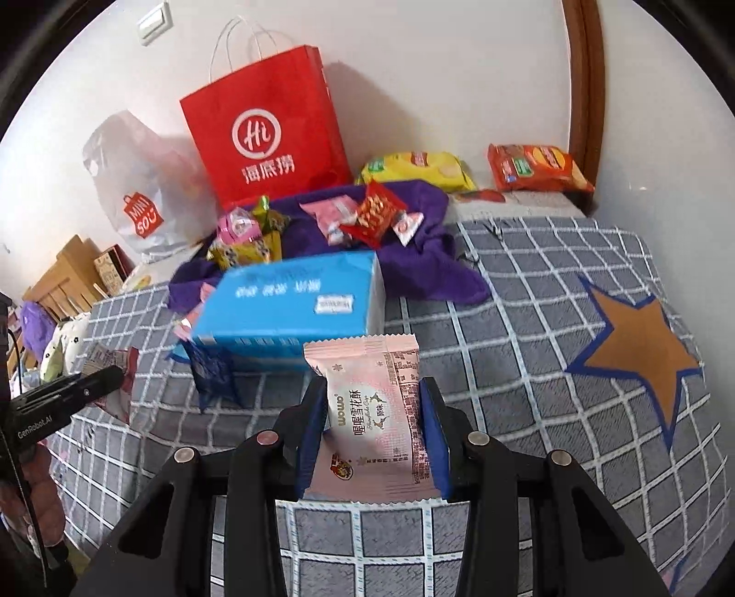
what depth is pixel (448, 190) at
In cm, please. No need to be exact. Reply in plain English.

Along the camera's viewing axis, pixel (448, 190) is 40 centimeters out.

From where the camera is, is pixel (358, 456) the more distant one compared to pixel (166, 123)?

no

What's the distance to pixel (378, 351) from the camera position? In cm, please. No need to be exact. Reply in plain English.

In camera coordinates, pixel (378, 351) has a depth of 13 centimeters.

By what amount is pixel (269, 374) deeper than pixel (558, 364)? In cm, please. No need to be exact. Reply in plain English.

Measured from the camera, pixel (269, 374) sits behind pixel (558, 364) by 4 centimeters.

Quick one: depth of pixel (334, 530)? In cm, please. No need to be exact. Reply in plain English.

The z-distance from the camera to pixel (334, 530) is 14 centimeters.

